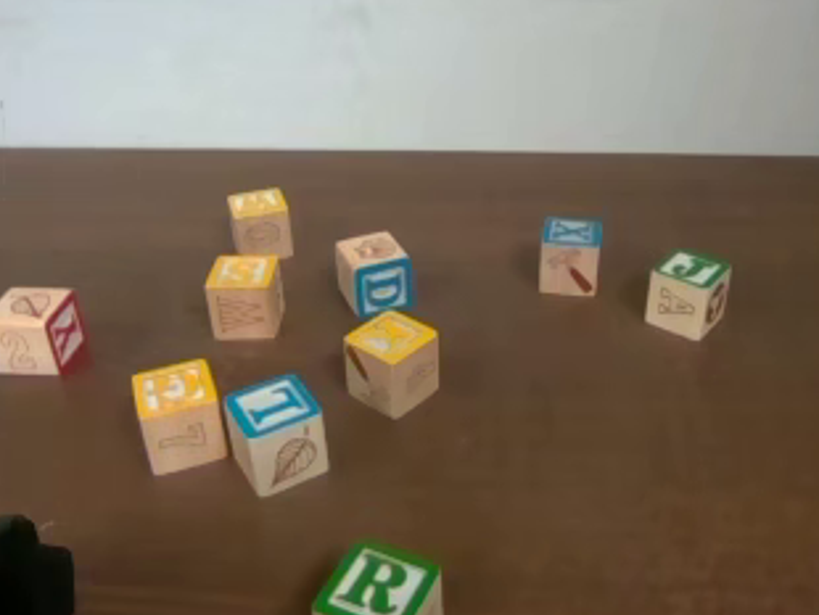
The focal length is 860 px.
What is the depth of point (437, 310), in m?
0.447
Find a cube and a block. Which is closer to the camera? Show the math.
Cube: at (389, 349), depth ≈ 36.4 cm
Block: at (379, 613), depth ≈ 25.1 cm
Depths: 25.1 < 36.4
Closer: block
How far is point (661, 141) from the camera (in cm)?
61.7
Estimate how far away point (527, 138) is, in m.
0.618
